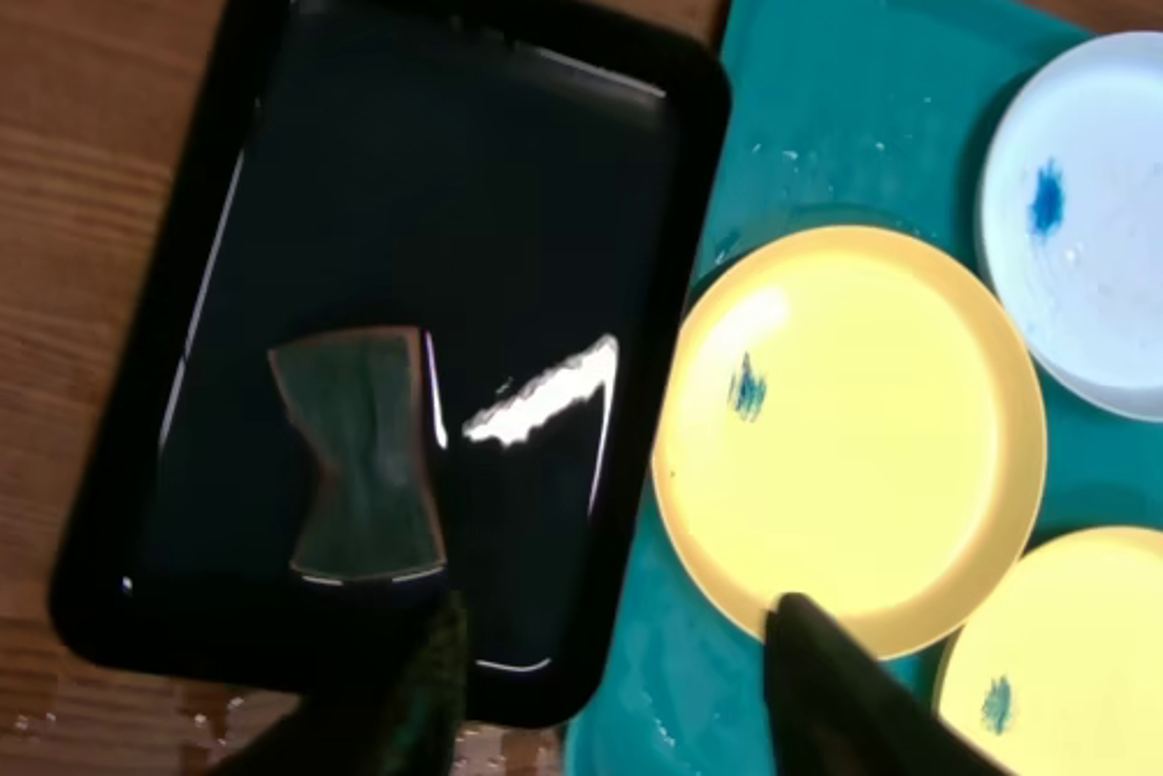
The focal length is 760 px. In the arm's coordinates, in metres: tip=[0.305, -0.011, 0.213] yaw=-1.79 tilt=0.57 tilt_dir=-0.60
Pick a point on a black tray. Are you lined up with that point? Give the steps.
Black tray: at (453, 196)
Where the gripper would land: (489, 479)
Offset right in the image ≈ -0.017 m
Offset up in the image ≈ 0.116 m
Image right, in the arm's axes = (cos(yaw), sin(yaw)) = (cos(-1.79), sin(-1.79)) = (-0.217, -0.976)
Image up, in the arm's axes = (-sin(yaw), cos(yaw)) = (0.976, -0.217)
Move = offset right * image right + offset up * image up = -0.017 * (-0.217, -0.976) + 0.116 * (0.976, -0.217) = (0.117, -0.009) m
New position = tip + move = (0.305, -0.011) + (0.117, -0.009) = (0.422, -0.020) m
Distance to move = sqrt(0.117^2 + (-0.009)^2) = 0.117 m
Lined up (within 0.02 m)? 0.117 >= 0.02, so no
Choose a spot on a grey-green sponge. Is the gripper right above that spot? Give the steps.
Grey-green sponge: at (358, 456)
Where the gripper would land: (489, 479)
Offset right in the image ≈ -0.049 m
Offset up in the image ≈ 0.012 m
Image right, in the arm's axes = (cos(yaw), sin(yaw)) = (cos(-1.79), sin(-1.79)) = (-0.217, -0.976)
Image up, in the arm's axes = (-sin(yaw), cos(yaw)) = (0.976, -0.217)
Move = offset right * image right + offset up * image up = -0.049 * (-0.217, -0.976) + 0.012 * (0.976, -0.217) = (0.022, 0.045) m
New position = tip + move = (0.305, -0.011) + (0.022, 0.045) = (0.327, 0.034) m
Distance to move = sqrt(0.022^2 + 0.045^2) = 0.050 m
Lined up (within 0.02 m)? 0.050 >= 0.02, so no
